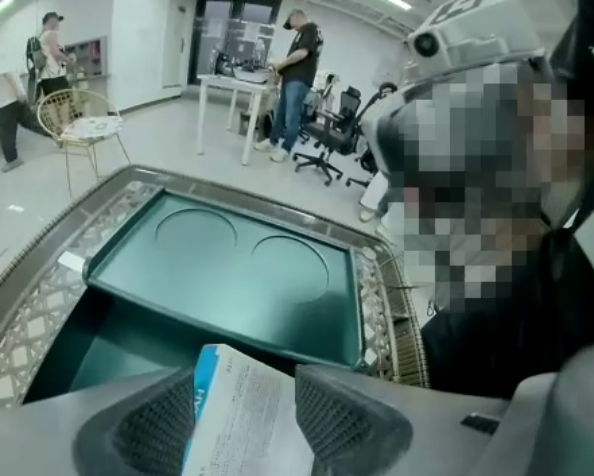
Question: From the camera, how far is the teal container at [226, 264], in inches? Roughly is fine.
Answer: 7 in

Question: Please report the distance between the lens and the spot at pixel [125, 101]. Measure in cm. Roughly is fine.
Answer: 231 cm

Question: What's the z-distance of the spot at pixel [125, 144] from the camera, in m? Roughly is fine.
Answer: 1.65 m

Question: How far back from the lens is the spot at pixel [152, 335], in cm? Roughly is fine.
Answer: 15 cm

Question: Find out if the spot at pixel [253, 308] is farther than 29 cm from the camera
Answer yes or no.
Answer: no

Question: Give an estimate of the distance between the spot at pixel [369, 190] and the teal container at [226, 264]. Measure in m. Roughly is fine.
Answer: 1.92 m

